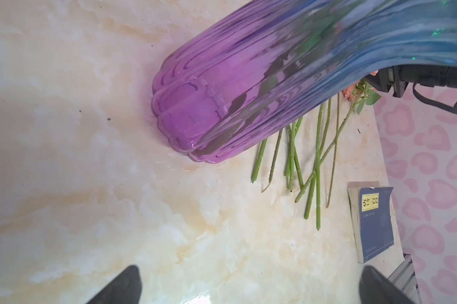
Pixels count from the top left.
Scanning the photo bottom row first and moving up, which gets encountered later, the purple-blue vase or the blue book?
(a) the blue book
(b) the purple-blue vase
(b) the purple-blue vase
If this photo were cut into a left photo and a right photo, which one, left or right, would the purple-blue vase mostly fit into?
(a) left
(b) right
(b) right
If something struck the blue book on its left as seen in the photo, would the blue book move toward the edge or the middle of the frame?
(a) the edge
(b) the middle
(a) the edge
